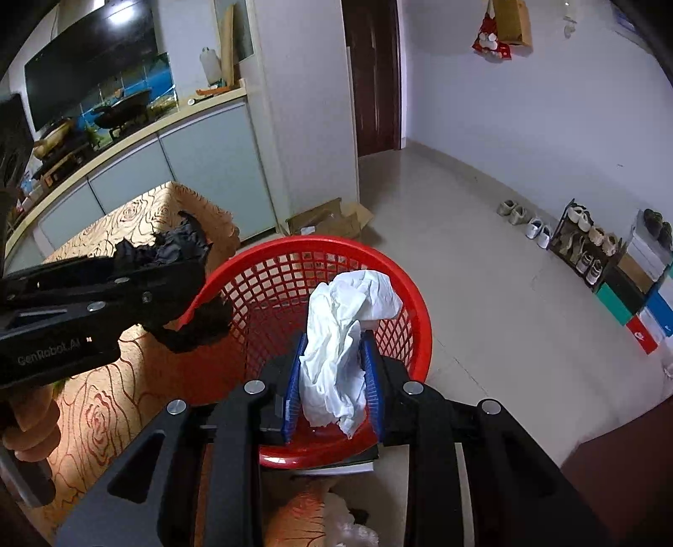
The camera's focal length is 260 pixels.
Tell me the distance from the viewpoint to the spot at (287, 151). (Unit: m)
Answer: 0.814
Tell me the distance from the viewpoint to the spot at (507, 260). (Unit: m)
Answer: 1.078
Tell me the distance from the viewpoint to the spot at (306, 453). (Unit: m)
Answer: 0.123
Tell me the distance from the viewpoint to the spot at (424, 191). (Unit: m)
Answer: 1.537
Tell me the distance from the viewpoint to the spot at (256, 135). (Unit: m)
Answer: 0.930
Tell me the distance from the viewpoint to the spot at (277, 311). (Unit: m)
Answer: 0.296
